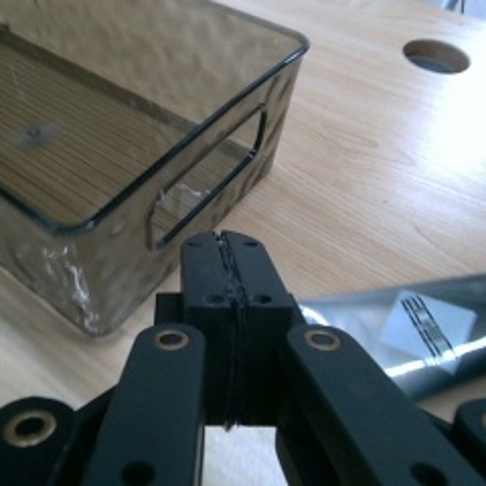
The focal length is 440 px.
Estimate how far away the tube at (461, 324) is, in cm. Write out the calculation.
Real size ≈ 4.2 cm
Edges: (455, 278), (470, 378)
Apparent size = √((470 − 455)² + (378 − 278)²) = 101 px
Depth = focal length × real size ÷ apparent size = 440 × 4.2 ÷ 101 = 18.3 cm
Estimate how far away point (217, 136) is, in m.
0.173
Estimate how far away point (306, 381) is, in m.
0.063
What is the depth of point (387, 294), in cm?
19.2
